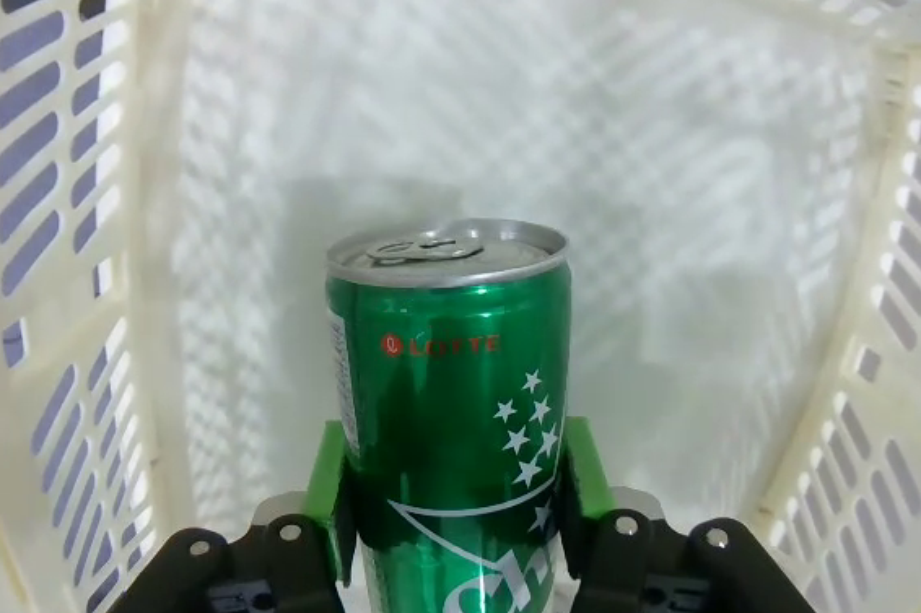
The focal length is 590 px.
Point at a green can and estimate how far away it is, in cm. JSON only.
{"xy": [449, 314], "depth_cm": 10.5}
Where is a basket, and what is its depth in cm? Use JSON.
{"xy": [171, 91], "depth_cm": 15.1}
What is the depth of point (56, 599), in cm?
11.5
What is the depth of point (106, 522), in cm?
14.9
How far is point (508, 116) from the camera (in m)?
0.154
